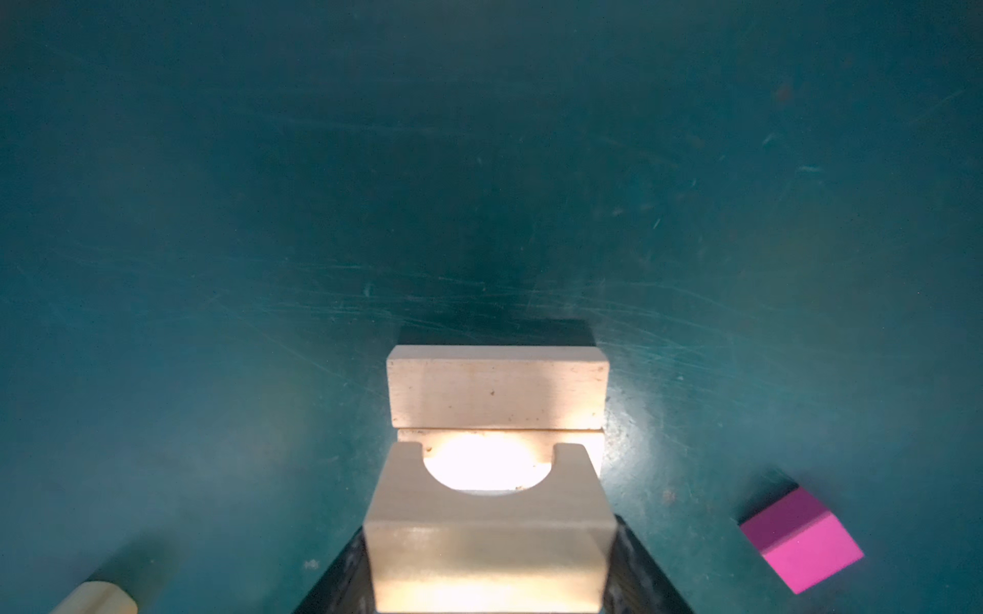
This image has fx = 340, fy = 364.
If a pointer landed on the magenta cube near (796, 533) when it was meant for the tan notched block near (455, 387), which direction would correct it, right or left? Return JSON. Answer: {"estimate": "left"}
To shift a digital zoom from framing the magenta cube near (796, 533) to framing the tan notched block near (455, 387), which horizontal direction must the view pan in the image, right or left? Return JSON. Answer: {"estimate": "left"}
